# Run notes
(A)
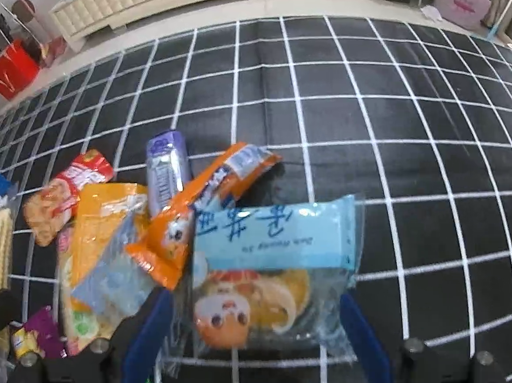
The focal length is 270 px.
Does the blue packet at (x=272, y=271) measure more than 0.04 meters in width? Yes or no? Yes
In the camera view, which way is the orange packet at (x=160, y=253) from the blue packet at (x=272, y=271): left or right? Left
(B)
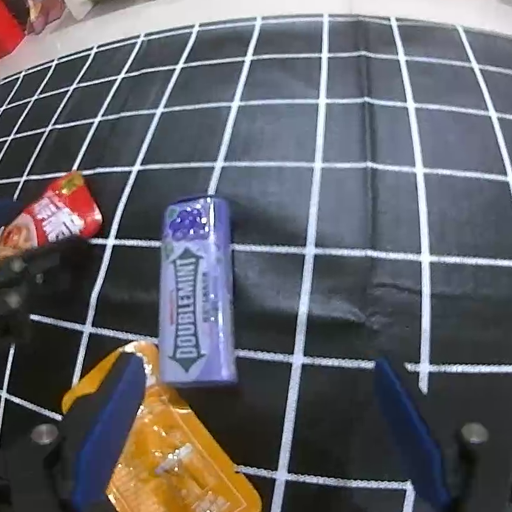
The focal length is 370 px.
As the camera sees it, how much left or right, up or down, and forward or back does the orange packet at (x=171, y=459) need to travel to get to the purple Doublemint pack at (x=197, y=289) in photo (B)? 0.010 meters to the right, then 0.066 meters up, then 0.014 meters forward
